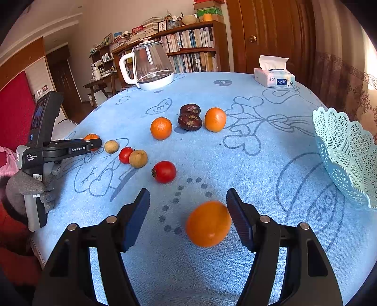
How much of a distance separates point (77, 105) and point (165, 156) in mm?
5186

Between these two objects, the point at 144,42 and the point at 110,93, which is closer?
the point at 144,42

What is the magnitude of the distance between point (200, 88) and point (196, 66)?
1.080m

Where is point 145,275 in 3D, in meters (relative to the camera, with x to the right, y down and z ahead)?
(-0.040, 0.115, 0.098)

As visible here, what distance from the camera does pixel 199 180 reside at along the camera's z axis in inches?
7.06

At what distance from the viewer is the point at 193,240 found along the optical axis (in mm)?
105

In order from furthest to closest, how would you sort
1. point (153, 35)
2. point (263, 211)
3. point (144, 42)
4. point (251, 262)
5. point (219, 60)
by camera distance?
point (153, 35) → point (219, 60) → point (144, 42) → point (263, 211) → point (251, 262)

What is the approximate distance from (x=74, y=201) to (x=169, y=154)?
177mm

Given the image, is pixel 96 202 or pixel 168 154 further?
pixel 168 154

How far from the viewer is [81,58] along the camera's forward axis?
250.8 centimetres

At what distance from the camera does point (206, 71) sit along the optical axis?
1.226m

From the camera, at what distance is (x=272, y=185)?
153 millimetres

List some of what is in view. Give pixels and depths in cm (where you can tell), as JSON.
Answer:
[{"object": "red panel", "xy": [14, 110]}, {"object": "wooden bookshelf", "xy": [189, 45], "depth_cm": 111.7}, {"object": "dark wooden door", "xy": [271, 35]}, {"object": "tissue box", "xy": [274, 79], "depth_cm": 35.6}]

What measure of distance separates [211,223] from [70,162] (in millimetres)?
316

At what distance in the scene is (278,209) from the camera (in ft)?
0.421

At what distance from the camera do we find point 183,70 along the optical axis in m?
1.352

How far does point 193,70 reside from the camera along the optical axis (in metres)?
1.297

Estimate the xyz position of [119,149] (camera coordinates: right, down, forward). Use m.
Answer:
(-0.129, -0.010, 0.255)
